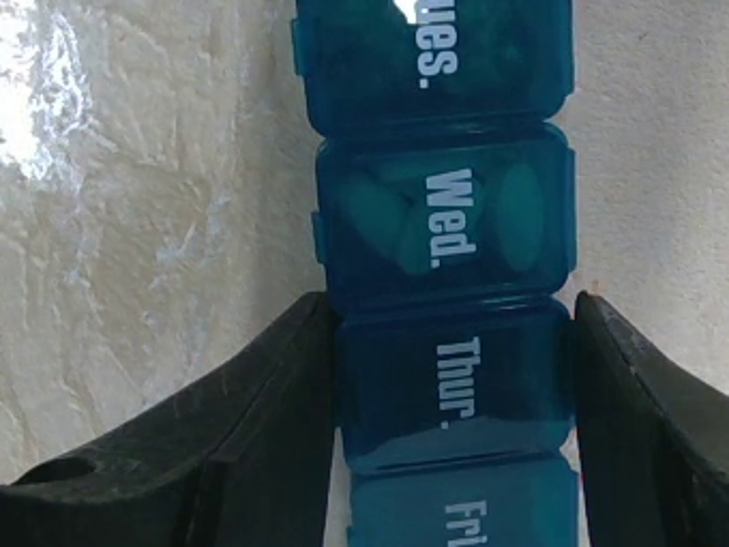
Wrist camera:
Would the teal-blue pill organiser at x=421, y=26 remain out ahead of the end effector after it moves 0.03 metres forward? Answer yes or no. no
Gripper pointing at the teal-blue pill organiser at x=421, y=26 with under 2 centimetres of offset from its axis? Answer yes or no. no
